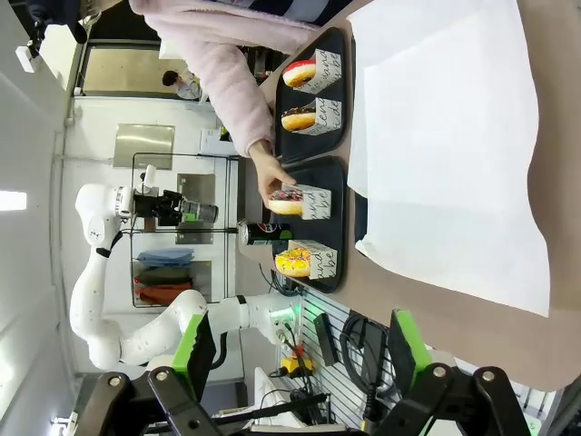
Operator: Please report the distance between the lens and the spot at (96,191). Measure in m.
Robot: 0.802 meters
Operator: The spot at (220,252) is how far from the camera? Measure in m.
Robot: 4.376 meters
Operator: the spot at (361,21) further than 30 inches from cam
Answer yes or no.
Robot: no
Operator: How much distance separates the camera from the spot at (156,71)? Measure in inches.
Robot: 160.7 inches
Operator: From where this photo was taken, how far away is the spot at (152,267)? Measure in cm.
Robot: 407.1 centimeters
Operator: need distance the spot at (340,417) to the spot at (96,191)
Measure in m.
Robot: 0.953 meters
